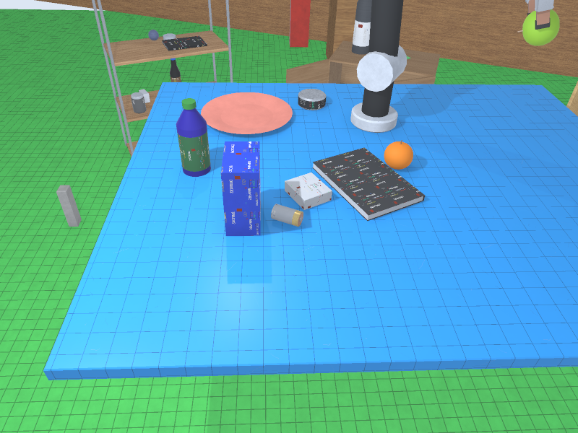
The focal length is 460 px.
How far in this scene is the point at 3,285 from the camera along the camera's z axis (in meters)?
1.983

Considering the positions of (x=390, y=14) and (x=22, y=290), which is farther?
(x=22, y=290)

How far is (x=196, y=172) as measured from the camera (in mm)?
1079

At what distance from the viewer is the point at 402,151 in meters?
1.090

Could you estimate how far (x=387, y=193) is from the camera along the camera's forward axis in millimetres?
1028

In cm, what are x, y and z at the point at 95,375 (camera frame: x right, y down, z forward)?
(-29.8, 24.5, 70.0)

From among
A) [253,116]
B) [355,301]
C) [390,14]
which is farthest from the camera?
[253,116]

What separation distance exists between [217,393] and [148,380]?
0.849 feet

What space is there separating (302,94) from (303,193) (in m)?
0.496

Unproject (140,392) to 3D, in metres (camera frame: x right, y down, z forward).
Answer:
(-0.527, 0.628, 1.617)

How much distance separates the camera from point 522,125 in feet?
4.380

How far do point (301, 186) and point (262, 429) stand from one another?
3.087ft

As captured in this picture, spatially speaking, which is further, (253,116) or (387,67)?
(253,116)

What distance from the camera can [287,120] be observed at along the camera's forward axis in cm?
128.1

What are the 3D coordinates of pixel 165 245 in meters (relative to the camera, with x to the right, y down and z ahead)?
(-0.244, 0.058, 0.900)

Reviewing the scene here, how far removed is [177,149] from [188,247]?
1.233 ft

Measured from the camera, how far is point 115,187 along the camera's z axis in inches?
100.72

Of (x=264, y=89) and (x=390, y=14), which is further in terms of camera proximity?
(x=264, y=89)

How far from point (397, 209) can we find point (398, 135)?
0.342 metres

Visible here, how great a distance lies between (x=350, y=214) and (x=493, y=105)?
75.6 cm

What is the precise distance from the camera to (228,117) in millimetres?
1312

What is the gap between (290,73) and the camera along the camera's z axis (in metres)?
2.132

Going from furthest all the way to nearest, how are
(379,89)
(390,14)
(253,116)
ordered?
1. (253,116)
2. (379,89)
3. (390,14)
